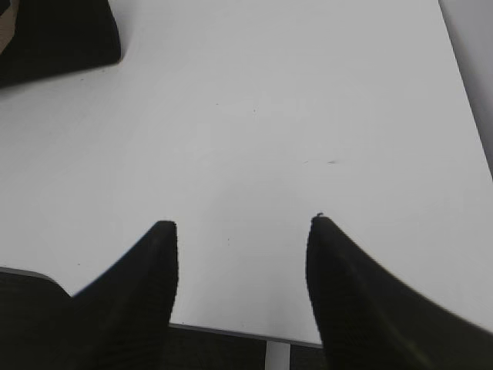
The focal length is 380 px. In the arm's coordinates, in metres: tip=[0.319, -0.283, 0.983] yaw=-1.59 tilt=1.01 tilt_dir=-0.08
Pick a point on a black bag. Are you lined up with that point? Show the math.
Black bag: pixel (54, 31)
Where the gripper would land if lowered straight down: (214, 350)
Error right in the picture ≈ -0.168 m
Error up in the picture ≈ 0.280 m
Picture right, in the arm's axes = (cos(yaw), sin(yaw)) = (cos(-1.59), sin(-1.59)) = (-0.019, -1.000)
Picture up, in the arm's axes = (-sin(yaw), cos(yaw)) = (1.000, -0.019)
Move = error right * picture right + error up * picture up = -0.168 * (-0.019, -1.000) + 0.280 * (1.000, -0.019) = (0.283, 0.163) m
New position = tip + move = (0.319, -0.283) + (0.283, 0.163) = (0.602, -0.120) m
Length of the move = sqrt(0.283^2 + 0.163^2) = 0.327 m
Lined up (within 0.02 m)? 0.327 >= 0.02, so no
